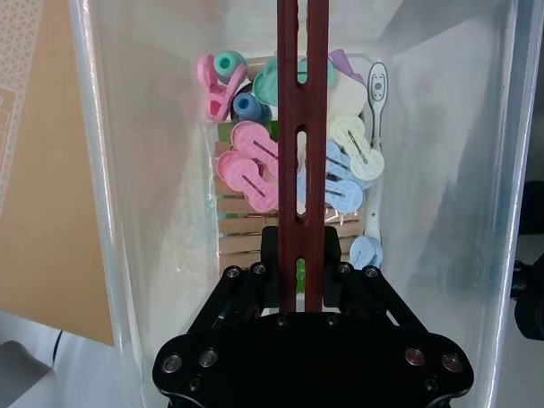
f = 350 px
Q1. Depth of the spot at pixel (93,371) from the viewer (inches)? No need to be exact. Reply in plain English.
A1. The spot at pixel (93,371) sits 29 inches from the camera.

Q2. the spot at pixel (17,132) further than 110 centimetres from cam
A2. Nope.

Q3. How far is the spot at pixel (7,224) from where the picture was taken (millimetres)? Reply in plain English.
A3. Measured from the camera, the spot at pixel (7,224) is 478 millimetres away.

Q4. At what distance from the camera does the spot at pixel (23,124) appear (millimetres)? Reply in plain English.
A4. The spot at pixel (23,124) has a depth from the camera of 455 millimetres.

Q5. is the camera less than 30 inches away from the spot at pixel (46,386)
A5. Yep.

